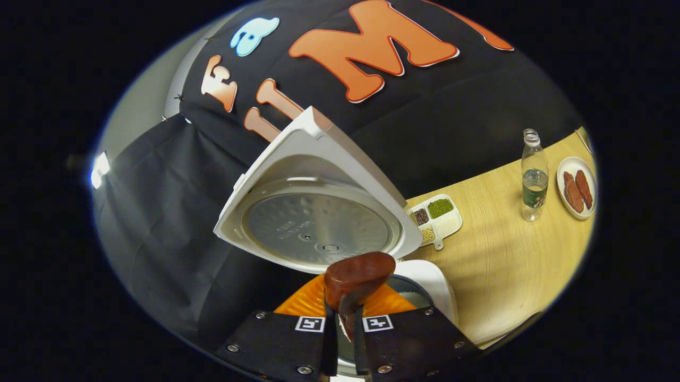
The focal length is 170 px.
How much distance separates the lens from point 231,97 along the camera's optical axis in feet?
1.518

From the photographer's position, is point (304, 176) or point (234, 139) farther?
point (234, 139)

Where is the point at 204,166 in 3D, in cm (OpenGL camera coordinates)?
(-73.1, 17.1, -68.7)

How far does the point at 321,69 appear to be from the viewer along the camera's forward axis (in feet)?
1.140

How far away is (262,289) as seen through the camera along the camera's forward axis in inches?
29.14

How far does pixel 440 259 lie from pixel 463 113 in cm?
43.0

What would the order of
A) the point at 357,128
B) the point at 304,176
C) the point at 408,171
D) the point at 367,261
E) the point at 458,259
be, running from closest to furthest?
the point at 367,261
the point at 304,176
the point at 458,259
the point at 357,128
the point at 408,171

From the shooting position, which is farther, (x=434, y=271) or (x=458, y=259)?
(x=458, y=259)

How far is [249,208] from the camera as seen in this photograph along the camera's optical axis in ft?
0.485

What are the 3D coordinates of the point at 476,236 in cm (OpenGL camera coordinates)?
(31.7, -11.2, -29.5)

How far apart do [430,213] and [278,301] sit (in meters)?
0.920

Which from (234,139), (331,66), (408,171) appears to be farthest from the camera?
(234,139)

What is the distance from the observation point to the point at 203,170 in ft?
2.214

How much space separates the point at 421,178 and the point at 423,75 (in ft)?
1.253

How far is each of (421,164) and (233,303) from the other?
1.097 metres

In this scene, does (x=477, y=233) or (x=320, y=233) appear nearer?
(x=320, y=233)

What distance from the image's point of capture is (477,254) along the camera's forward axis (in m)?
0.260

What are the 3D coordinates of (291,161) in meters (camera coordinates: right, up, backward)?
(-0.032, 0.025, -0.105)

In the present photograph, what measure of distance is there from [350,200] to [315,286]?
80 millimetres

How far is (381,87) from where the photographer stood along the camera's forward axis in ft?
1.148

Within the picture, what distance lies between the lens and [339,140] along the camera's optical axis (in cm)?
9.4

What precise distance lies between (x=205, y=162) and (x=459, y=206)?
1136 mm

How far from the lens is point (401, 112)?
1.275 feet
